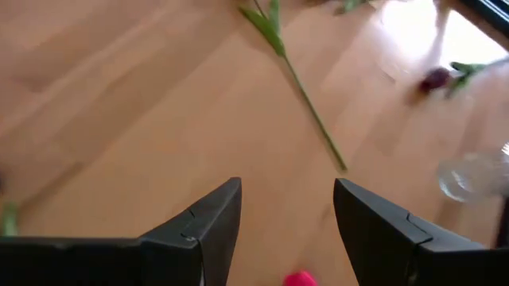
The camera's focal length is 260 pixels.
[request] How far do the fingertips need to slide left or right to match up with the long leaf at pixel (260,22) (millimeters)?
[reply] left: 6
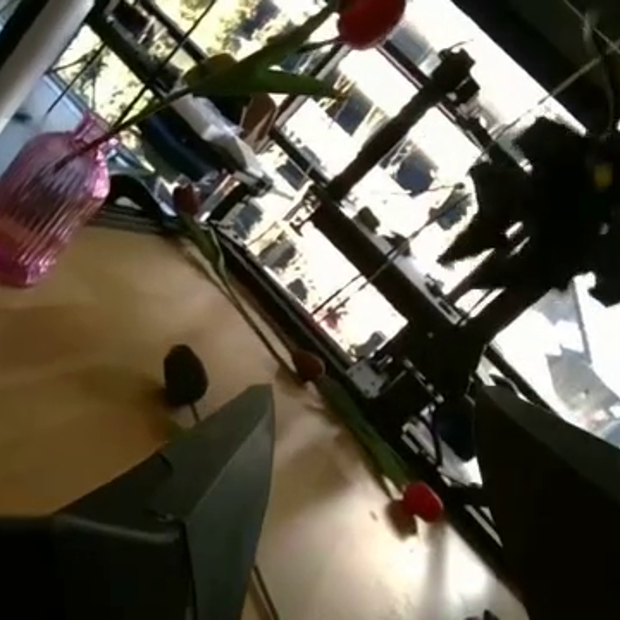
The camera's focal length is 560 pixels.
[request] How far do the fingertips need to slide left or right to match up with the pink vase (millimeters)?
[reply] left: 207
